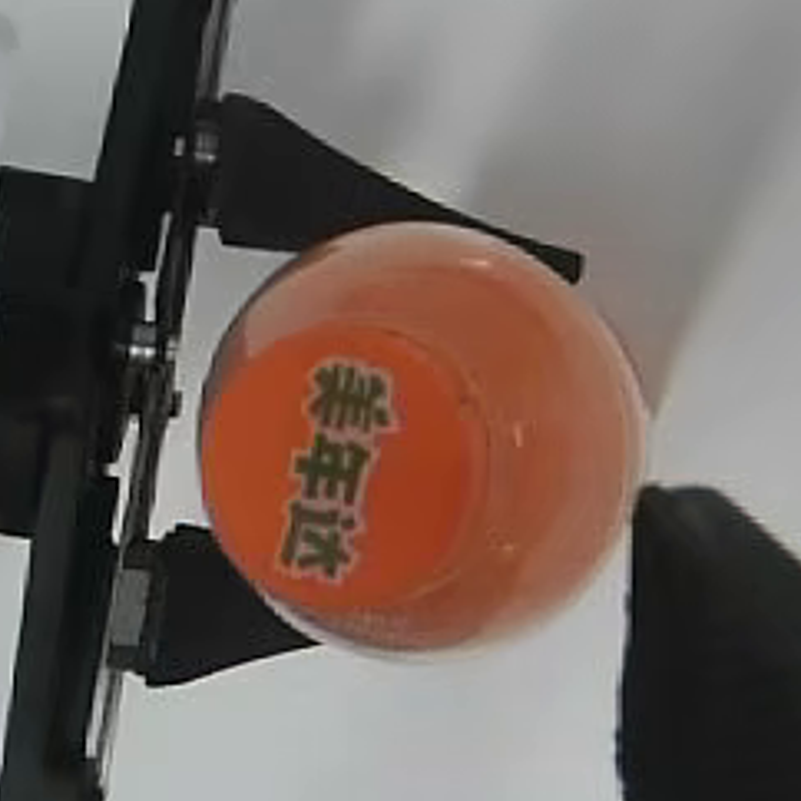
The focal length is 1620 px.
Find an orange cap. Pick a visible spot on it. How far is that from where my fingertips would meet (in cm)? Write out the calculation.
Where the fingertips would meet: at (266, 620), depth ≈ 12.1 cm
Orange cap: at (345, 441), depth ≈ 16.4 cm
Ahead = object depth - fingertip depth = 16.4 - 12.1 = 4.3 cm
Right of the fingertips ≈ 0.8 cm
Down from the fingertips ≈ -0.9 cm
Distance = sqrt(ahead^2 + right^2 + down^2) = sqrt(4.3^2 + 0.8^2 + (-0.9)^2) = 4.5 cm
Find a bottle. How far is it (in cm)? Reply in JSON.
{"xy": [418, 405], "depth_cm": 16.3}
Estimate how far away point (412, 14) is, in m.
0.41
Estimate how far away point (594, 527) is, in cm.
20.8
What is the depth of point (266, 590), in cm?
16.7
